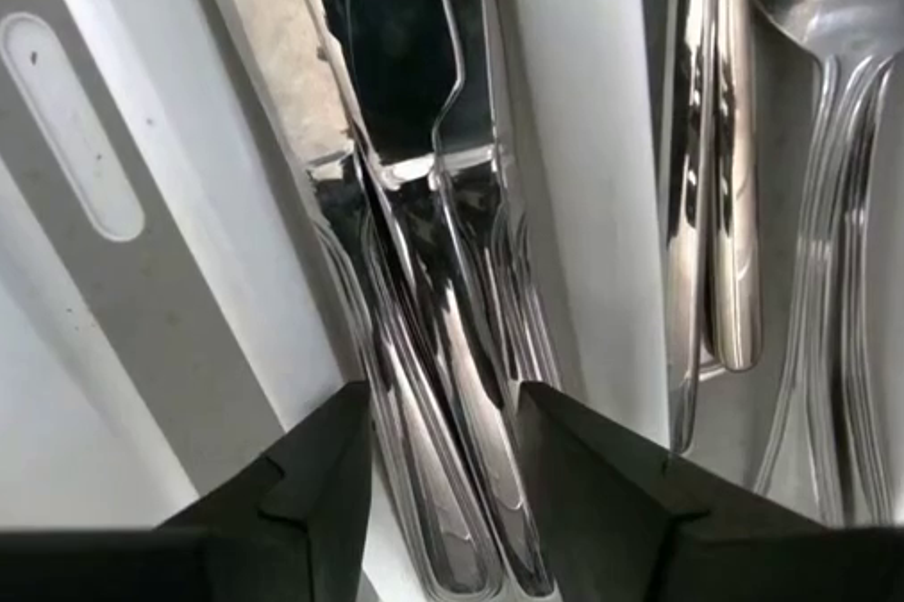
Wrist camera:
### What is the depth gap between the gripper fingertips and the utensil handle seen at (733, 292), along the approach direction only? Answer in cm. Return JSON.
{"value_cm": 1.1}

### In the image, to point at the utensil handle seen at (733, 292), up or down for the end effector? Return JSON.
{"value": "up"}

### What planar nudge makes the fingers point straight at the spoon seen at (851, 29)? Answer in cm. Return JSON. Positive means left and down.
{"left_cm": -6.0, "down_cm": -6.6}

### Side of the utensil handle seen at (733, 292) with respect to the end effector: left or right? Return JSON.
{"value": "right"}

